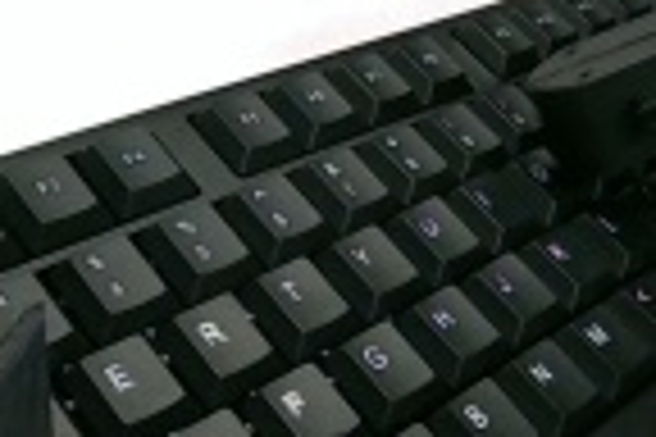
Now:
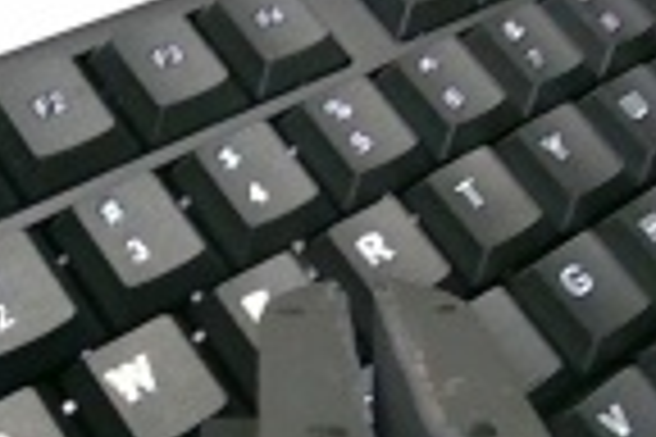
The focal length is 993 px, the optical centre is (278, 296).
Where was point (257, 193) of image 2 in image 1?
[117, 289]
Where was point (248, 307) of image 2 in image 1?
[109, 375]
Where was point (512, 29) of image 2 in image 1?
[331, 168]
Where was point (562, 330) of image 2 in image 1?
[364, 396]
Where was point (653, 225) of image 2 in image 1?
[441, 316]
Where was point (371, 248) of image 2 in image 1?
[208, 332]
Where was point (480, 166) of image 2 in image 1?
[301, 271]
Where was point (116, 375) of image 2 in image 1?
out of view
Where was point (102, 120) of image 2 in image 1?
out of view
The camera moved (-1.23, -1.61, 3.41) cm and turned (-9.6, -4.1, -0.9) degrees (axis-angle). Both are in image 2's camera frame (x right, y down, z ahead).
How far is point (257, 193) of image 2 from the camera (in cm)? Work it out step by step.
In image 1: (117, 289)
Lens distortion: small
Without the rotation = (117, 289) rotated by (9.6, 4.1, 0.9) degrees = (189, 120)
Shift in y = 120 − 193 = -73 px
Pixels from centre = 120 − 296 = -176 px
Depth = (focal length × move down − pixels from centre × move ahead) ÷ shift = (993 × (-1.61) − (-176) × 3.41) ÷ (-73) = (-1598.73 − (-600.16)) ÷ (-73) = -998.57 ÷ (-73) = 13.7 cm
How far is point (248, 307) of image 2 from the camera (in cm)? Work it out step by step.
In image 1: (109, 375)
Lens distortion: small
Without the rotation = (109, 375) rotated by (9.6, 4.1, 0.9) degrees = (181, 206)
Shift in y = 206 − 307 = -101 px
Pixels from centre = 206 − 296 = -90 px
Depth = (focal length × move down − pixels from centre × move ahead) ÷ shift = (993 × (-1.61) − (-90) × 3.41) ÷ (-101) = (-1598.73 − (-306.9)) ÷ (-101) = -1291.83 ÷ (-101) = 12.8 cm
